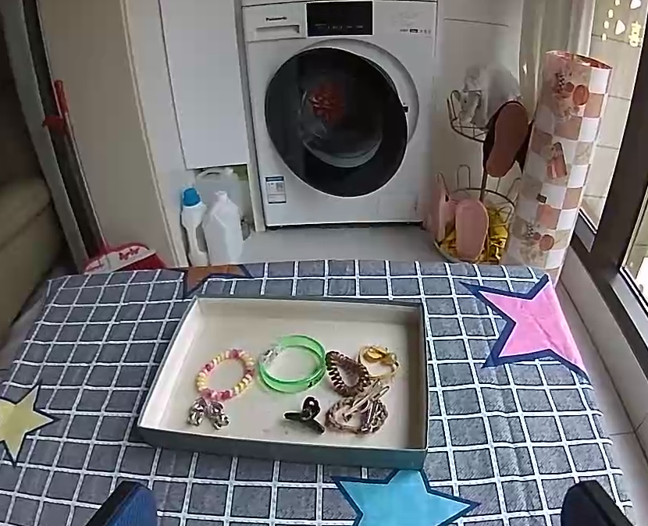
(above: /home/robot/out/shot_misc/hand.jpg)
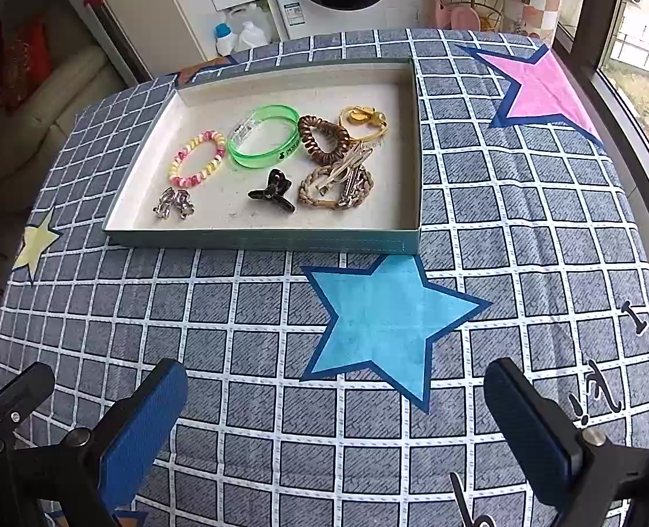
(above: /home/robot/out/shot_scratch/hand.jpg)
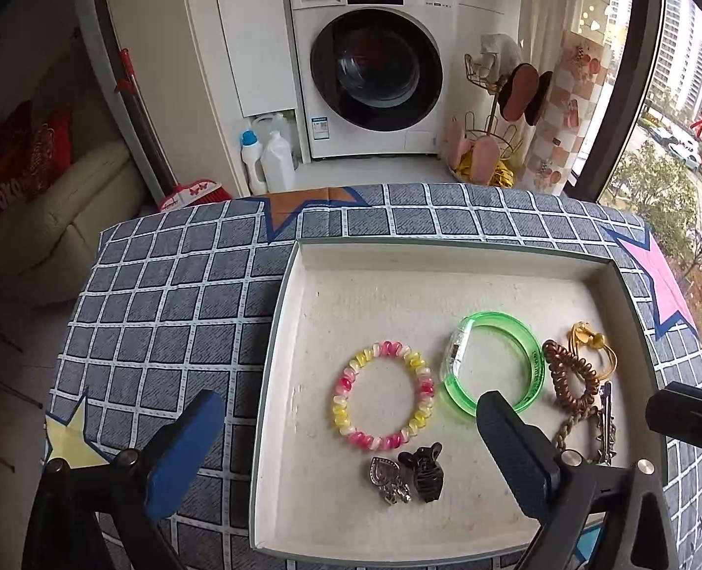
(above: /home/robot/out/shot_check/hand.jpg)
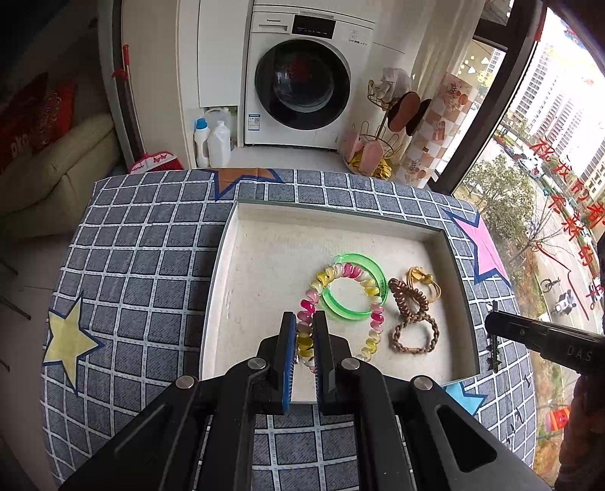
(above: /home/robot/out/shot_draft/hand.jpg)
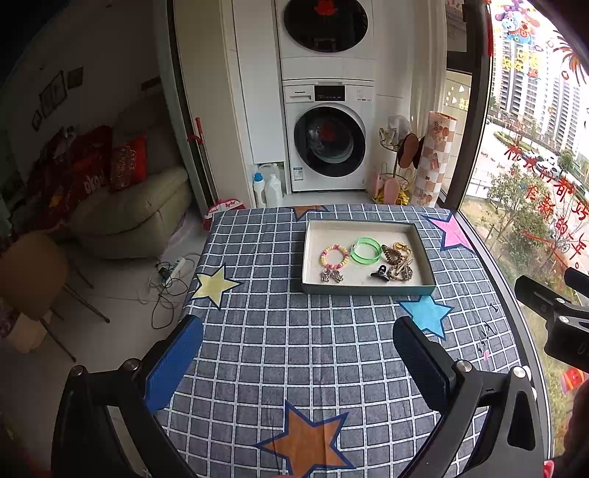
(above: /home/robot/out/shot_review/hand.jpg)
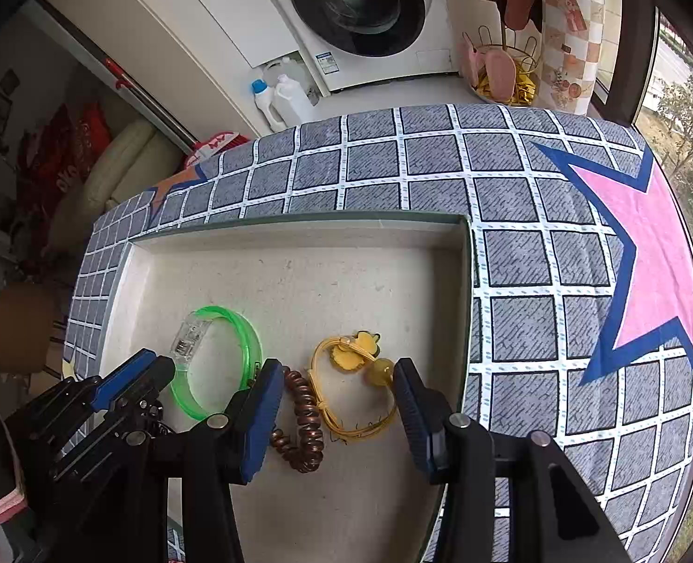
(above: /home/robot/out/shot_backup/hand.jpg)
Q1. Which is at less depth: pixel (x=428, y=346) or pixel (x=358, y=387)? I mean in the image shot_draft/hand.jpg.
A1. Pixel (x=358, y=387) is closer.

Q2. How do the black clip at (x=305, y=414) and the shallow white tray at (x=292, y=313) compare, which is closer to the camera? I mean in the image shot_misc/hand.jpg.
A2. The black clip.

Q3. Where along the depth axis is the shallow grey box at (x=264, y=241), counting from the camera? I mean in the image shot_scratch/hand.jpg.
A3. Depth: 26.8 centimetres.

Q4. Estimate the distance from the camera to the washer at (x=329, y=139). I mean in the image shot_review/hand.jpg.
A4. Around 132.0 centimetres.

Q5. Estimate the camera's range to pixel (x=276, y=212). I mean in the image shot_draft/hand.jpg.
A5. That's 28.0 centimetres.

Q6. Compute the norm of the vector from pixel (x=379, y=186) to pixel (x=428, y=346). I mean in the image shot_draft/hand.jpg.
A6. About 26.5 centimetres.

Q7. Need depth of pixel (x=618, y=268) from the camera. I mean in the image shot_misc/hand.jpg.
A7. Approximately 126.1 centimetres.

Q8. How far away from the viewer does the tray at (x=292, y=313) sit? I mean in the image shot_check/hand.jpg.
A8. The camera is 21.6 centimetres from the tray at (x=292, y=313).

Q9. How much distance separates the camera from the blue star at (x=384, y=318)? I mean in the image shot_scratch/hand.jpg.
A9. Around 24.2 centimetres.

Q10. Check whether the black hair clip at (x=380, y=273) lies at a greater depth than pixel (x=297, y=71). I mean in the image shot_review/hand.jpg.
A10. no

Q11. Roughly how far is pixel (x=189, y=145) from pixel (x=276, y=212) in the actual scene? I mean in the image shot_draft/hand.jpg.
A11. About 101.0 centimetres apart.

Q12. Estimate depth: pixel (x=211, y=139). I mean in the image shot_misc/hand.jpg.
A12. Maybe 162.9 centimetres.

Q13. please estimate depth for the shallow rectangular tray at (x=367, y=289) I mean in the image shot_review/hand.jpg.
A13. Estimated at 43.7 centimetres.

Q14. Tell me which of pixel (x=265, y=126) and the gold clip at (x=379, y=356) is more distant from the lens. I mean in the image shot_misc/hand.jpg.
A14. That would be pixel (x=265, y=126).

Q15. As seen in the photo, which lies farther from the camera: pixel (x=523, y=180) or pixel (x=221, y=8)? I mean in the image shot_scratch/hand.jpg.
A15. Pixel (x=221, y=8), I'd say.

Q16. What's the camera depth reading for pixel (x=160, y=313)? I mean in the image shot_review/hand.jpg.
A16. About 106.8 centimetres.

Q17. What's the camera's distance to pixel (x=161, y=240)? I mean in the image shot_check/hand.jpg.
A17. 29.0 centimetres or so.

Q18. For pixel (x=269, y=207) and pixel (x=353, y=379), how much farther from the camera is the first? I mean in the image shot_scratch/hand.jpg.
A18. By about 7.0 centimetres.

